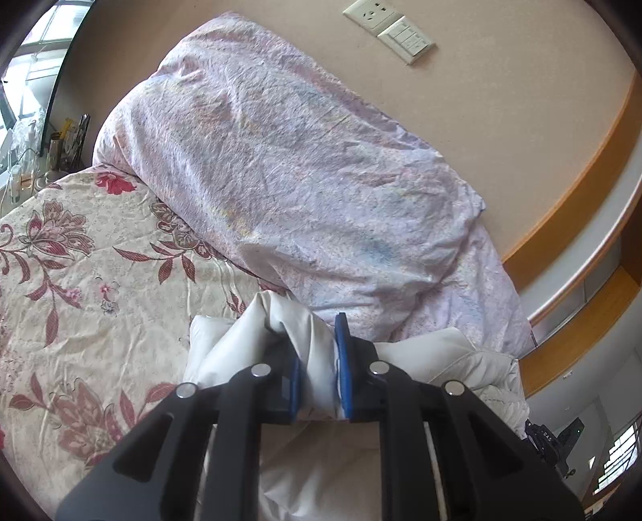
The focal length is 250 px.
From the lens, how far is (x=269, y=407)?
6.4 centimetres

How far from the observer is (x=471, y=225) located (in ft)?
1.317

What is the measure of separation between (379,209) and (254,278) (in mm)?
203

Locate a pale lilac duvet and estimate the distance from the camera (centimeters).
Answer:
(301,180), 32.5 centimeters

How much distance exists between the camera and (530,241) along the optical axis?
1.553 feet

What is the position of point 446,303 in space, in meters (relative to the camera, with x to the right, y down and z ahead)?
(0.244, 0.082, 0.429)

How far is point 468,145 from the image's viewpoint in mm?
402

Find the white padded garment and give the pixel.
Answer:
(474, 365)

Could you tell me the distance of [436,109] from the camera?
376 millimetres

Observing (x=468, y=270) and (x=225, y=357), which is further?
(x=468, y=270)

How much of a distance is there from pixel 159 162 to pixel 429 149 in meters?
0.432

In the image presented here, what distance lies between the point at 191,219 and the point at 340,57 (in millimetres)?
391

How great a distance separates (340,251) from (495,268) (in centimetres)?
36.4

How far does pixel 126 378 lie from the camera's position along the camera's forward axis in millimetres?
140

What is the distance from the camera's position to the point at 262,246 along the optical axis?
0.997 feet

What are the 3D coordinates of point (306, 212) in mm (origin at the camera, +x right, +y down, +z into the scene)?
(-19, -65, 329)

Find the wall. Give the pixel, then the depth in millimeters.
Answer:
[462, 120], 378 millimeters

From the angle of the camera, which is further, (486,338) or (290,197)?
(486,338)

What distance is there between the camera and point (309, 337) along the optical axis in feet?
0.334

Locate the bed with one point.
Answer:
[80,280]

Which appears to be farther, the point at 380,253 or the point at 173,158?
the point at 380,253
